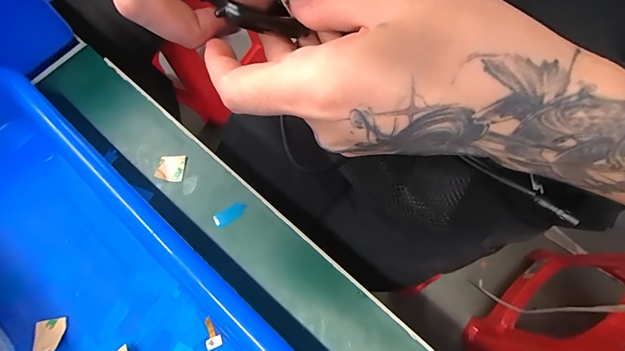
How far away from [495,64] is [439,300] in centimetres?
83.2

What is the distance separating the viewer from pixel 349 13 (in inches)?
5.12

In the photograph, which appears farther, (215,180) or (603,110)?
(215,180)

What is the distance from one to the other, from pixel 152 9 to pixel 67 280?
0.14 metres

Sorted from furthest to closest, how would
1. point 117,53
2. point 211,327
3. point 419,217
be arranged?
point 117,53 → point 419,217 → point 211,327

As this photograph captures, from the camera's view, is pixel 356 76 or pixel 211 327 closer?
pixel 356 76

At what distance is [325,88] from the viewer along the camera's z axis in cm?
10.6

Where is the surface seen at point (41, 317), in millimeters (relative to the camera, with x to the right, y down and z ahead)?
(-128, 67, 148)

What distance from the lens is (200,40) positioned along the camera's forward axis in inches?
5.93

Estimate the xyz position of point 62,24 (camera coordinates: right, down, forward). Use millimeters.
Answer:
(-167, -101, 210)

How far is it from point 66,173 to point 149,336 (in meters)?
0.11

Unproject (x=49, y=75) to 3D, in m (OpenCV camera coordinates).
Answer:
(-0.180, -0.069, 0.214)

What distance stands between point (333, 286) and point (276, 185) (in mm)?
193

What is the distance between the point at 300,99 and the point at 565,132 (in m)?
0.09

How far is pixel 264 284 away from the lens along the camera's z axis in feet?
0.49

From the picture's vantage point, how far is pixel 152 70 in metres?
0.70

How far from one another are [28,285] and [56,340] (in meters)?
0.04

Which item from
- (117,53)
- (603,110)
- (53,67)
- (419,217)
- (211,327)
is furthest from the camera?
(117,53)

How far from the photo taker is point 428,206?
27.3 centimetres

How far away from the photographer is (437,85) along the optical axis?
10.6cm

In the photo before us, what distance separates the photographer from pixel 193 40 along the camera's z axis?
0.15 meters

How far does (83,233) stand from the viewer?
0.16 metres
